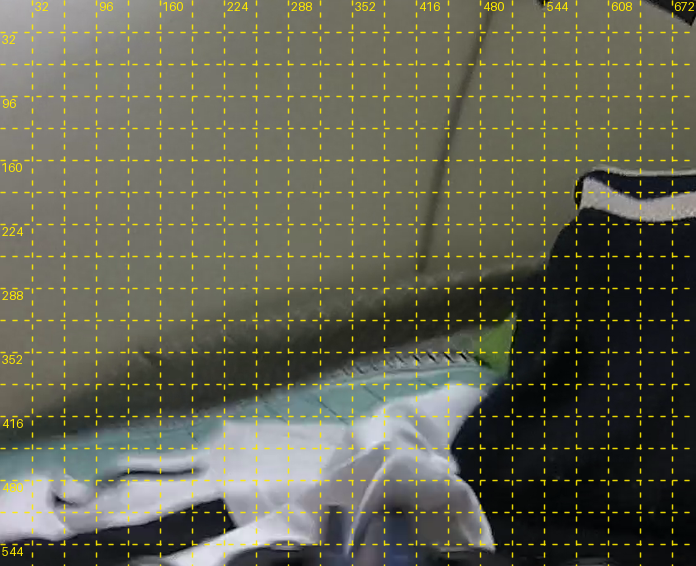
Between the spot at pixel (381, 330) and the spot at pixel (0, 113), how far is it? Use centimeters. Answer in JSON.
{"value_cm": 32.3}
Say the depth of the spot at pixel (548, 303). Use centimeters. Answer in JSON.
{"value_cm": 24.6}
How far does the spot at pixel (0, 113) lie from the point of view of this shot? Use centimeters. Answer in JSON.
{"value_cm": 39.5}
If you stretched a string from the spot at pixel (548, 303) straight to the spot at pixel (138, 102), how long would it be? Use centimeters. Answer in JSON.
{"value_cm": 28.7}
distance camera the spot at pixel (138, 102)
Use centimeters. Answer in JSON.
{"value_cm": 37.7}
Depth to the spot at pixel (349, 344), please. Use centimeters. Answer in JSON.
{"value_cm": 37.7}
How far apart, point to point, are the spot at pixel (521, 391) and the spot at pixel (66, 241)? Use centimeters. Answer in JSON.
{"value_cm": 34.7}
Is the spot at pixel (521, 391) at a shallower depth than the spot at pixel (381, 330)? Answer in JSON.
{"value": true}
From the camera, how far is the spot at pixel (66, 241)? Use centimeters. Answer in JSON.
{"value_cm": 42.1}
